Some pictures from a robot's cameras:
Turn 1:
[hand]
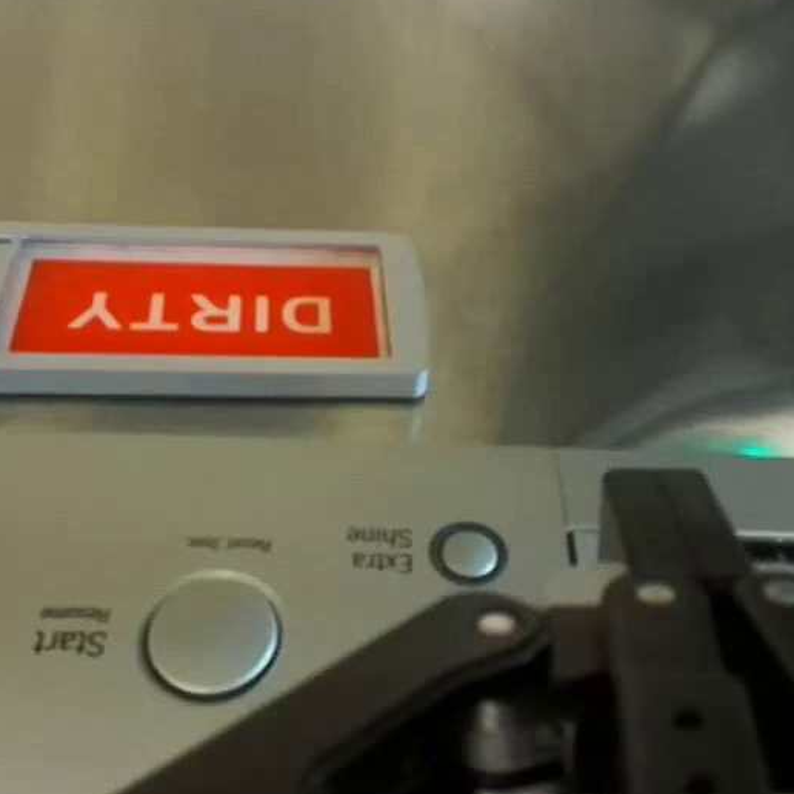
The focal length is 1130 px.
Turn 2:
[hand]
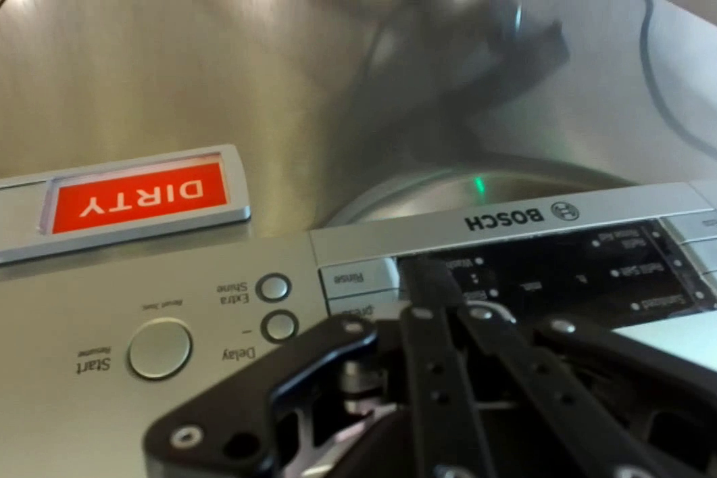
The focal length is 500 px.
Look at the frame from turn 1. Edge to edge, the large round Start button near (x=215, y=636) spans 0.02 meters.
